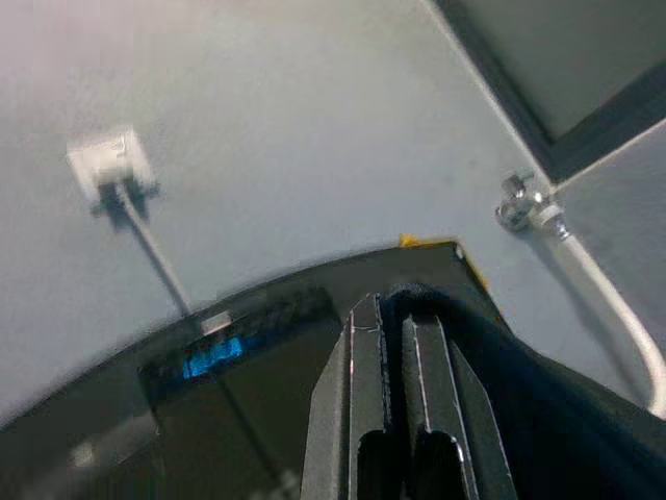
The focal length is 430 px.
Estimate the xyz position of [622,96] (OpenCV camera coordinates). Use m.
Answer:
(0.385, -0.196, 0.549)

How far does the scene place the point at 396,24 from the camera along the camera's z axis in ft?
2.366

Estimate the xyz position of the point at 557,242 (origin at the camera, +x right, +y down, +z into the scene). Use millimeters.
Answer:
(301, -3, 557)

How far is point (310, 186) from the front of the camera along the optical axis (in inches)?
22.22

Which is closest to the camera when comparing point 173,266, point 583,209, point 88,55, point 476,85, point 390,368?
point 390,368

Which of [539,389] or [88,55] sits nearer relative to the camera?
[539,389]

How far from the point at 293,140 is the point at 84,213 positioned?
0.275 m

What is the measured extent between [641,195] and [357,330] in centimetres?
62.8

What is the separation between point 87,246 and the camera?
0.465 meters

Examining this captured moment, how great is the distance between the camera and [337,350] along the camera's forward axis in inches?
3.29

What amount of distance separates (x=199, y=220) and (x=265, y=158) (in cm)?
12.4

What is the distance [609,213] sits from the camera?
59.8 centimetres

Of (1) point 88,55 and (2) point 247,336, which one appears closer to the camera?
(2) point 247,336

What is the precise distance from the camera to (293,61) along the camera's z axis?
0.632 meters

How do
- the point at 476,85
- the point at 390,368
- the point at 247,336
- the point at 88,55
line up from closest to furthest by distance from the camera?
the point at 390,368 < the point at 247,336 < the point at 88,55 < the point at 476,85

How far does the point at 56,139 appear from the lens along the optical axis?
0.499 m

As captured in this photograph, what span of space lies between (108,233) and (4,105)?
0.211m

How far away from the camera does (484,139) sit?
2.221ft

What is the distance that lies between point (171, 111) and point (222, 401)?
0.401 meters

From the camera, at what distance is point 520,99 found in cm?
69.4

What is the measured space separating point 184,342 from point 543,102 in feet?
2.113

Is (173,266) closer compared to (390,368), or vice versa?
(390,368)

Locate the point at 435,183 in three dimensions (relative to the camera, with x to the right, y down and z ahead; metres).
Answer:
(0.151, -0.090, 0.620)
